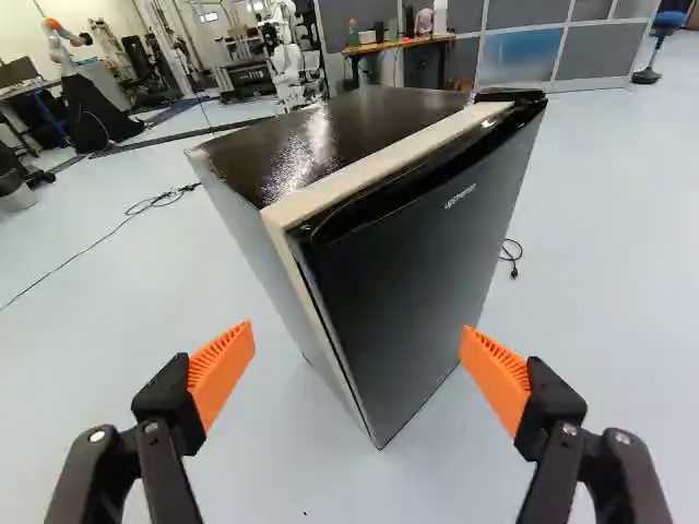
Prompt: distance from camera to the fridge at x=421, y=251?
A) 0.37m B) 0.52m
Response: A

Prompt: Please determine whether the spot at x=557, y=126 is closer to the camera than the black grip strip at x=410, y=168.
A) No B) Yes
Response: A

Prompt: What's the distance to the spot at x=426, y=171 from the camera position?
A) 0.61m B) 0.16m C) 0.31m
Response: C

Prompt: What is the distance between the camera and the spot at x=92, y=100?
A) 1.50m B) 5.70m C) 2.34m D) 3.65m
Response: D

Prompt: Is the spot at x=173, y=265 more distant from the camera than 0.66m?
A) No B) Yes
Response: B

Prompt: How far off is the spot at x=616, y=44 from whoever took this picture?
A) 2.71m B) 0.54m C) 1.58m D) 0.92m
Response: A

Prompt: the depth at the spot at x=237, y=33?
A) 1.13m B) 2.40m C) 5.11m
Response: C

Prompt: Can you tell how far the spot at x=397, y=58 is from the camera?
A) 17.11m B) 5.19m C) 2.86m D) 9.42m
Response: C

